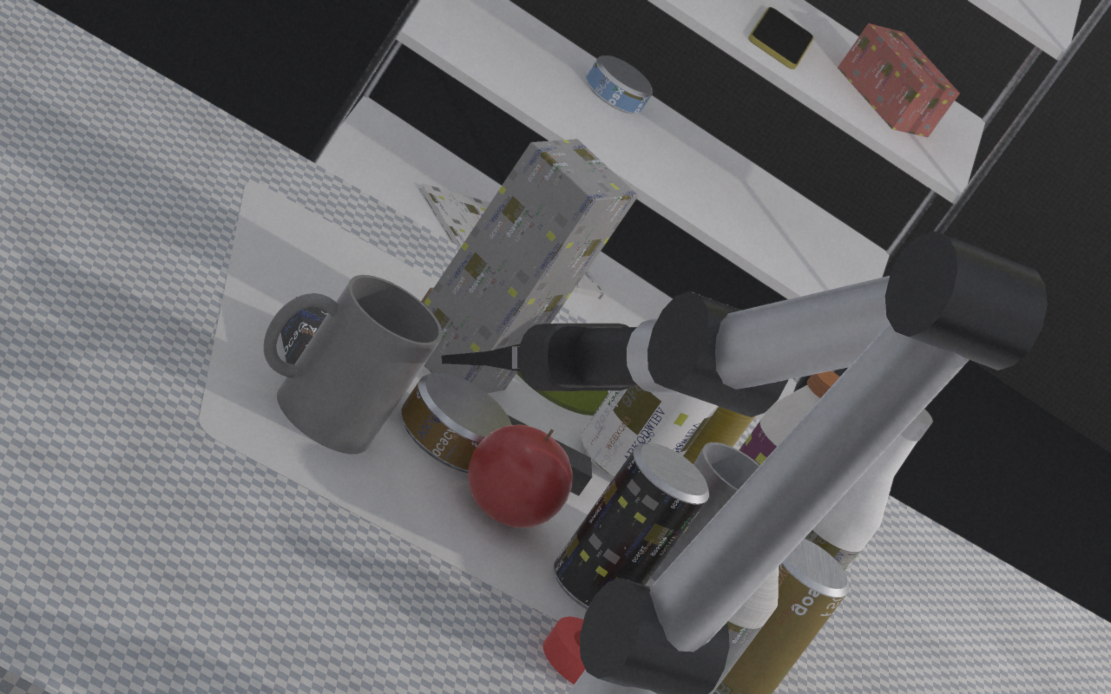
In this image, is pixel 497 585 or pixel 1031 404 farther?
pixel 1031 404

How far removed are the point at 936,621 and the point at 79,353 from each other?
819 millimetres

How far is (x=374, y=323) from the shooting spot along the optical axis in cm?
289.7

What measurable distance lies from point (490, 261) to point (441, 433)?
0.163m

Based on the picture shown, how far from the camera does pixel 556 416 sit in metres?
3.200

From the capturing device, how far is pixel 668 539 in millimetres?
2937

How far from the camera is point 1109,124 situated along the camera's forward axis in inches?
246.69

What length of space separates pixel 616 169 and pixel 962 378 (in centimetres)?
153.6

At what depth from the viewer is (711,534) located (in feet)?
8.453

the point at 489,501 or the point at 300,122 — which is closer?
the point at 489,501

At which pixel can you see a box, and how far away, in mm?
[525, 255], 3082 mm

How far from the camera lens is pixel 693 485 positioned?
2937mm

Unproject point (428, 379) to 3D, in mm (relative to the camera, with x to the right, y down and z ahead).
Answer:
(-97, 25, 3042)

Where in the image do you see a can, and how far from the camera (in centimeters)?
(450, 418), 301.0 centimeters

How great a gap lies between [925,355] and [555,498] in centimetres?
56.5

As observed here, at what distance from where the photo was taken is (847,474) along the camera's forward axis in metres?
2.522

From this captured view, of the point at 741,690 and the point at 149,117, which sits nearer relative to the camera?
the point at 741,690

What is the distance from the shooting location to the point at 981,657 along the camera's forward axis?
10.760 feet

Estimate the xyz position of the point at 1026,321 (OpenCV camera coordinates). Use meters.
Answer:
(0.290, -0.016, 2.452)
